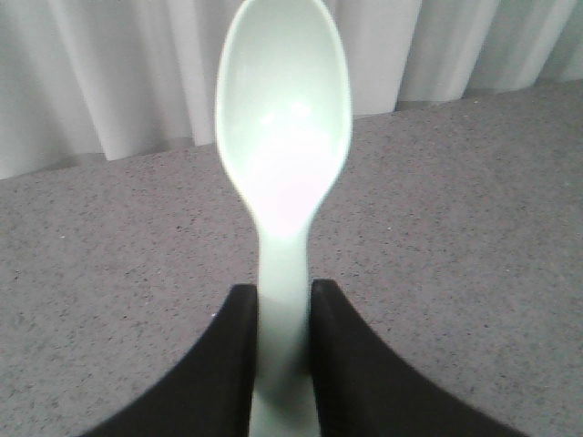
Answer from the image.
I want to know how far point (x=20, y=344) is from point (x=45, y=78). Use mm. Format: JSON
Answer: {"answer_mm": 333}
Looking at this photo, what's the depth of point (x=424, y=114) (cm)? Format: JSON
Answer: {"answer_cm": 68.3}
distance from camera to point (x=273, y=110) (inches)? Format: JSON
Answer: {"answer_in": 5.8}
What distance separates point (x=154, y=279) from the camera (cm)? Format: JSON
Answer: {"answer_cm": 50.6}
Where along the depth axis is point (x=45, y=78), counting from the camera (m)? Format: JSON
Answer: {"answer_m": 0.590}
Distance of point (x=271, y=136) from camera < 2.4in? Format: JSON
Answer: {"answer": false}
